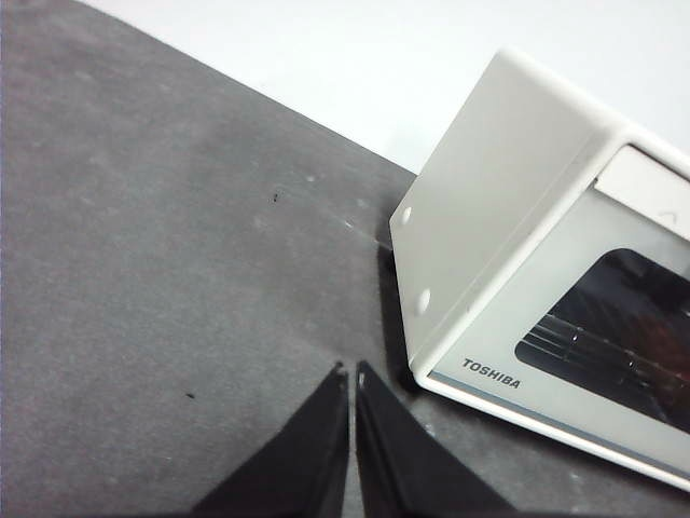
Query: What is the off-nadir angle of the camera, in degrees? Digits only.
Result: 61
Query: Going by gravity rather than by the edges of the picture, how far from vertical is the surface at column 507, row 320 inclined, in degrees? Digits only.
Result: 1
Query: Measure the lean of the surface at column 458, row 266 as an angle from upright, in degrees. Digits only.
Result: 1
